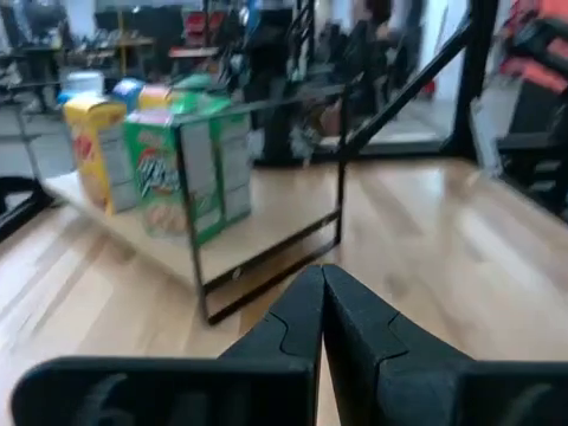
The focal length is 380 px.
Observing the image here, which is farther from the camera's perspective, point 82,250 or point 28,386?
point 82,250

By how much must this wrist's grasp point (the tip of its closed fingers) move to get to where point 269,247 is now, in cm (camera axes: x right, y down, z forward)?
(-2.6, 1.4, 26.2)

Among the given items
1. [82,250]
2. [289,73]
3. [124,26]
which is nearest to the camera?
[82,250]

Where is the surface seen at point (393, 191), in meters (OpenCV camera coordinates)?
(0.174, -0.035, 0.609)

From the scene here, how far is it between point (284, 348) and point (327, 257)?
0.383m

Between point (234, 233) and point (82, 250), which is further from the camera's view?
point (82, 250)

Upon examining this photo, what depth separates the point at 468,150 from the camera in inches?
29.06

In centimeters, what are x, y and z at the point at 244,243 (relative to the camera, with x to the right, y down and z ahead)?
(-3.9, 3.0, 38.4)

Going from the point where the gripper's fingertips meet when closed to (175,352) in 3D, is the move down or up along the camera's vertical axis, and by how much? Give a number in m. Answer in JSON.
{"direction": "down", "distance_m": 0.095}

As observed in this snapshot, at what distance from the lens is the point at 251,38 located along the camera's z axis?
528mm

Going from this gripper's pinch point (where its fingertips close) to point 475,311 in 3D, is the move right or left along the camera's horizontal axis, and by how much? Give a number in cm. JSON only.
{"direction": "right", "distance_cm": 16.2}

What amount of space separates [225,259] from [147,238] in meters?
0.102

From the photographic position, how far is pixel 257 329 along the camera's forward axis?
0.067 metres

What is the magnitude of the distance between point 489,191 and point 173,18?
15.267ft

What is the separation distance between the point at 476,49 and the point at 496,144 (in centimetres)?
19.8

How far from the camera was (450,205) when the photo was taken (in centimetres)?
55.4

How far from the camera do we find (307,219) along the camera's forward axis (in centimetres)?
42.7

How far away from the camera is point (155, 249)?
38.3 centimetres

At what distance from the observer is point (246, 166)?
0.412 metres

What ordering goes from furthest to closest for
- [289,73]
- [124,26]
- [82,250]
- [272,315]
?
1. [124,26]
2. [289,73]
3. [82,250]
4. [272,315]

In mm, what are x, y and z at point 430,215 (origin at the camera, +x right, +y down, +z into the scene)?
(201, 4, 523)

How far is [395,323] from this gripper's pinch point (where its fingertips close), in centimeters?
4.1

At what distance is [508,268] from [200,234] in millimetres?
325

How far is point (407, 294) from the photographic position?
1.223 feet

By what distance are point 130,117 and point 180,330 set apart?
0.199 m

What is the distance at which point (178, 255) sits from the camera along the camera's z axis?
1.213 feet

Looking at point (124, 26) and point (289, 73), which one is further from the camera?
point (124, 26)
